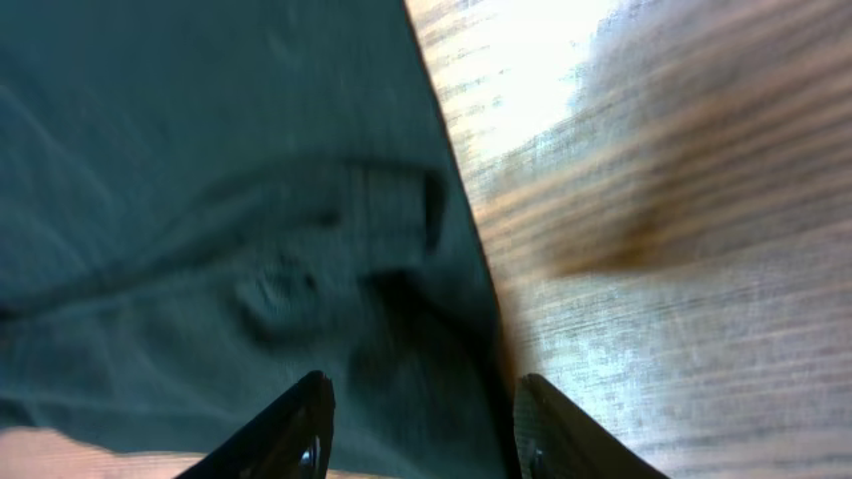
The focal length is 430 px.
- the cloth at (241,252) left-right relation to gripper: left
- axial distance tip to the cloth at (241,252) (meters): 0.069
